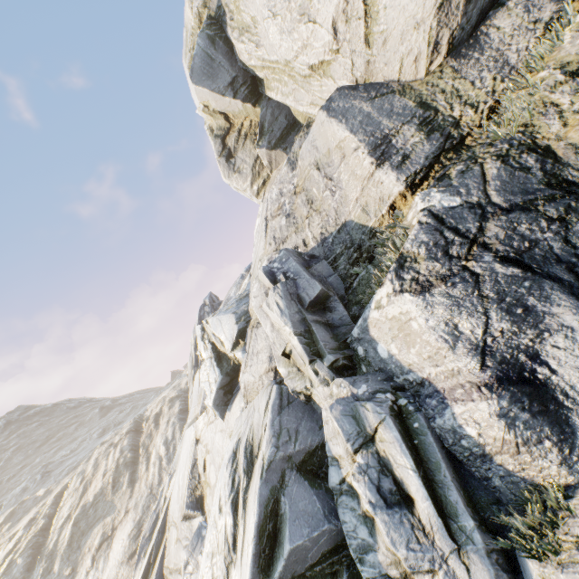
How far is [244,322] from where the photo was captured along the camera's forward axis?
473 inches

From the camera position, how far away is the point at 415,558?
12.3ft

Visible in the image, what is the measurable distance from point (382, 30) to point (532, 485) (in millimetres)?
9768

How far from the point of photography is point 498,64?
577cm

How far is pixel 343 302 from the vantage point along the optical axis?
23.8 feet

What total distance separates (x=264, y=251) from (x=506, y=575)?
1050cm

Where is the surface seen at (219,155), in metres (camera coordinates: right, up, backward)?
(-3.99, 7.65, -16.48)

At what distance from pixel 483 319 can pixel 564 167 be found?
278 centimetres

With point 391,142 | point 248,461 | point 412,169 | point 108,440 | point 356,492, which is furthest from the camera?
point 108,440

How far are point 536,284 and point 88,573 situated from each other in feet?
96.8

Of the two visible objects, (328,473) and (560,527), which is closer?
(560,527)

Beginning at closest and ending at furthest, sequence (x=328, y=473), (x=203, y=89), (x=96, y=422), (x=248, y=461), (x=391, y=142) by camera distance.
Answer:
(x=328, y=473) → (x=391, y=142) → (x=248, y=461) → (x=203, y=89) → (x=96, y=422)

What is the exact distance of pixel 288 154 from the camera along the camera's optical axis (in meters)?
13.6

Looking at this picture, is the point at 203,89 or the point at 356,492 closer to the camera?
the point at 356,492

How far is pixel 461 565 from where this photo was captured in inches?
138

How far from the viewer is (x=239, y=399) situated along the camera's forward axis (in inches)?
451

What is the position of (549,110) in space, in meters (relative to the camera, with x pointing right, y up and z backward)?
(4.43, 3.04, -4.93)

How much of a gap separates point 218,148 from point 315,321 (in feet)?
44.6

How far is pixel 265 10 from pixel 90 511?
118 ft

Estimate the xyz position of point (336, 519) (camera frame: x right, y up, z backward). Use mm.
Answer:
(838, -4141, -5207)

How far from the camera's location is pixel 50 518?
94.1 ft

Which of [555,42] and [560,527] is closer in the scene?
[560,527]

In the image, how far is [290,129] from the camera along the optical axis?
13.4 m
